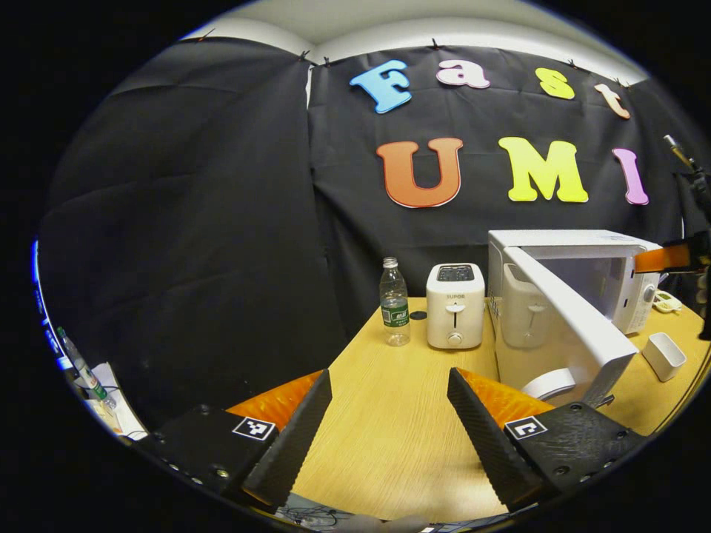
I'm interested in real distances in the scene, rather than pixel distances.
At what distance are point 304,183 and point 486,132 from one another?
2.254ft

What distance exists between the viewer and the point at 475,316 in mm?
406

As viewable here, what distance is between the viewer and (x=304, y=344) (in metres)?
0.81

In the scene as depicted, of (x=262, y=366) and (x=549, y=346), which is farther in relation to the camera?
(x=262, y=366)

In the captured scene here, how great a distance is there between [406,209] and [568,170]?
2.192ft

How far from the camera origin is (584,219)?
55.2 centimetres

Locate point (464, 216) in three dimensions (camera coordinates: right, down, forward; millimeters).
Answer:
(371, -200, 736)

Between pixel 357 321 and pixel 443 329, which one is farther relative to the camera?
pixel 357 321

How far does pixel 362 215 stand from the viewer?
81.1 centimetres

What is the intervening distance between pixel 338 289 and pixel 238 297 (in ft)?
1.27

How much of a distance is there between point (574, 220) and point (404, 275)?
2.316ft

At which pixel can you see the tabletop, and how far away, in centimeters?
(398, 444), 22.8 centimeters

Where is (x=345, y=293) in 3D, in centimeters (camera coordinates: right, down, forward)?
(-4.0, 11.9, 91.5)

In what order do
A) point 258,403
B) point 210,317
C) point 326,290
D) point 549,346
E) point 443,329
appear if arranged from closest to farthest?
point 258,403, point 549,346, point 443,329, point 210,317, point 326,290

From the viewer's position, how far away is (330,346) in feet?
2.92

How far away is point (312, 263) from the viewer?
82.0cm

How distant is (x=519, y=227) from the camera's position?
67.3cm

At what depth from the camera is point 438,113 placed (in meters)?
0.67
